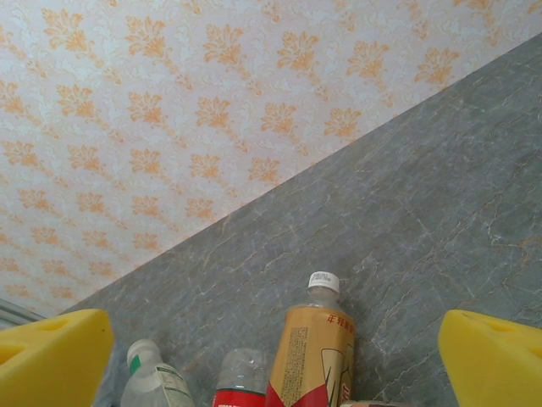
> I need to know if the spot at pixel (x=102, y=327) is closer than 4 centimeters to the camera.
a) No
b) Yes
a
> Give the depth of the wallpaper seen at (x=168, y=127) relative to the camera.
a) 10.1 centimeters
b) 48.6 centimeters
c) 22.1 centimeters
b
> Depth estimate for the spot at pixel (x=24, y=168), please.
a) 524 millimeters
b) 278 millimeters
a
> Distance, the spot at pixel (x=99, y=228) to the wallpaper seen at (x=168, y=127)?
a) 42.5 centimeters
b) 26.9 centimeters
b
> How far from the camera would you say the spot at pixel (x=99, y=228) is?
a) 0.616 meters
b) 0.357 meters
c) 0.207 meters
a
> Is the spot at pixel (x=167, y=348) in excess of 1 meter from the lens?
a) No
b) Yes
a
